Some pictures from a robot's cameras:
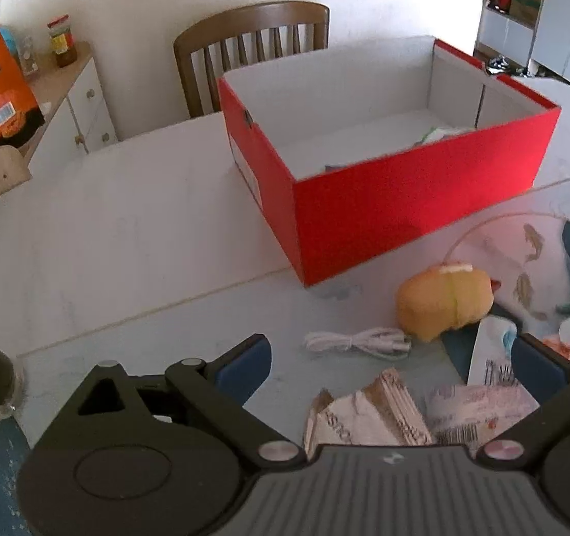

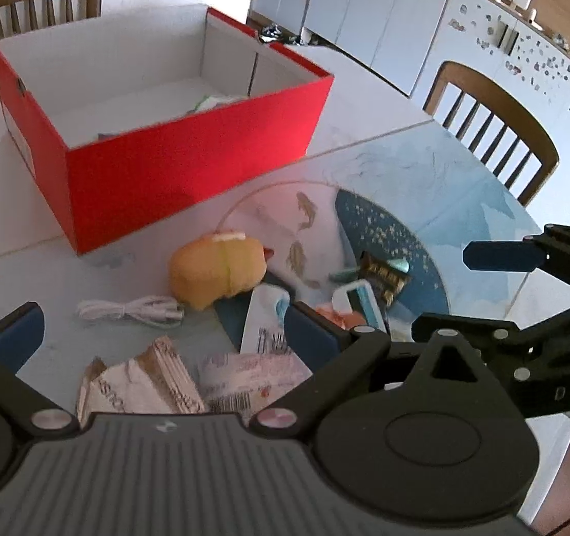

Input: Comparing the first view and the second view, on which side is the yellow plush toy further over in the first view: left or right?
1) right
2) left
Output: 1
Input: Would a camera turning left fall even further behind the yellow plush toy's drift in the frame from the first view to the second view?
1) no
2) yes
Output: 1
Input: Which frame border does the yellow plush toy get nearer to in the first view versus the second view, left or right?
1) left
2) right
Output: 2
